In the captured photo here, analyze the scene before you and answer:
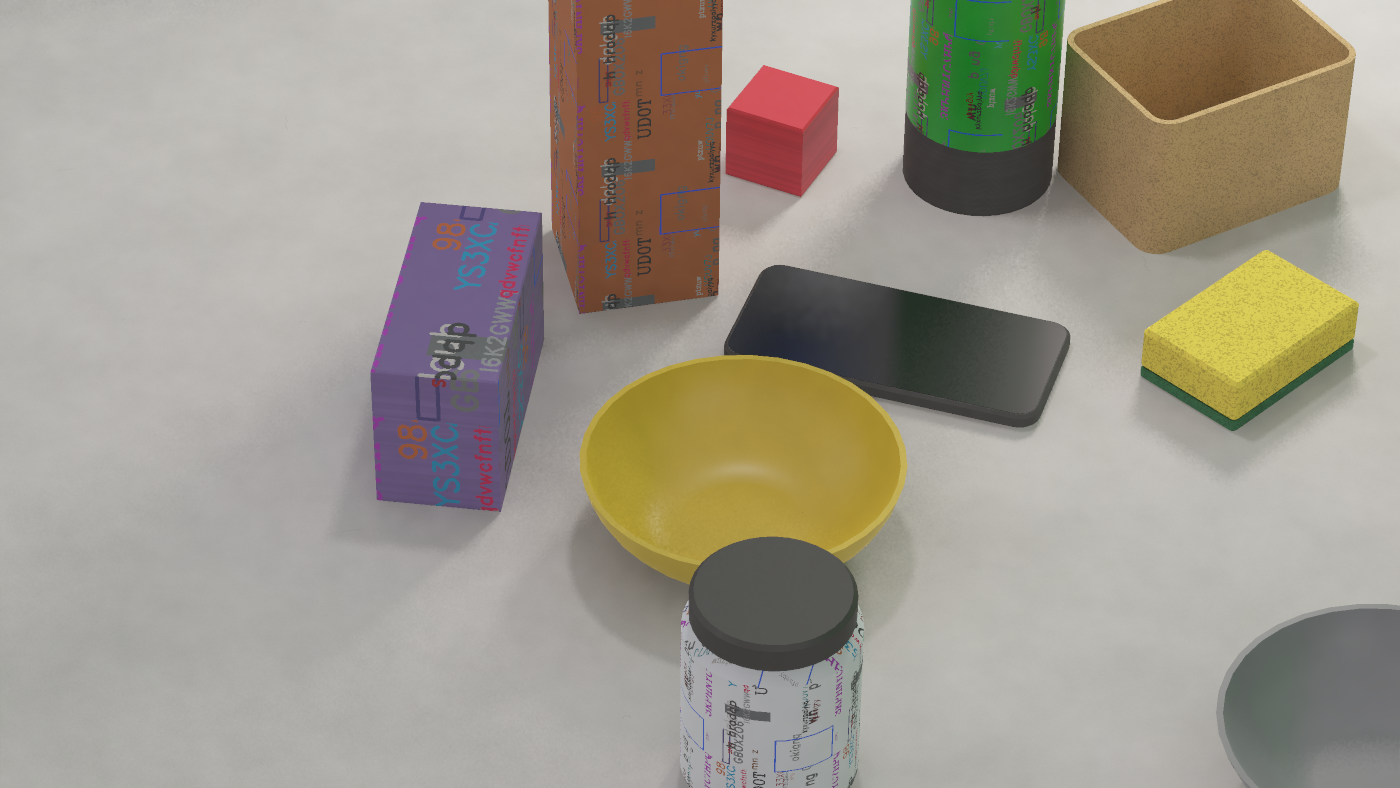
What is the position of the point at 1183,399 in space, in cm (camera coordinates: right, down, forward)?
(23.0, 0.3, 211.1)

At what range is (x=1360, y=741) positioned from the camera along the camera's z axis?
1.93 metres

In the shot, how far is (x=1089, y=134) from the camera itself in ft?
7.25

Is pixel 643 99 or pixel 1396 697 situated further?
pixel 643 99

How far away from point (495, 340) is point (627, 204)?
135mm

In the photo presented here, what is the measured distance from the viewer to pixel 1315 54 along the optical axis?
87.64 inches

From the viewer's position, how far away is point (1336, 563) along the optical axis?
202.7cm

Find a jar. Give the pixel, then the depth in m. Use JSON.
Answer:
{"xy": [771, 668], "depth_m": 1.834}

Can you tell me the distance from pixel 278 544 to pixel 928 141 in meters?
0.40

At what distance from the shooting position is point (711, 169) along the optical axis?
2.12 metres

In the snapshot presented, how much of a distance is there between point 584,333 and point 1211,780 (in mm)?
410

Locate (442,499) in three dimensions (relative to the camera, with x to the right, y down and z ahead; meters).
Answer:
(-0.119, 0.049, 2.047)

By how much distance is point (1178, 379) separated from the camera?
210.6 cm

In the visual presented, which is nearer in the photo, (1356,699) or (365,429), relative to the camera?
(1356,699)

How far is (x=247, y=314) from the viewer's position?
2.16 m

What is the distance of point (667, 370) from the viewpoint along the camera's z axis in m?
2.06

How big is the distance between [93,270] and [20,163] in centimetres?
9.8

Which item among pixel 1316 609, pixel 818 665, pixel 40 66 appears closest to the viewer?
pixel 818 665

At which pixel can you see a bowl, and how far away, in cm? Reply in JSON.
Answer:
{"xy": [740, 460], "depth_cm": 206.8}
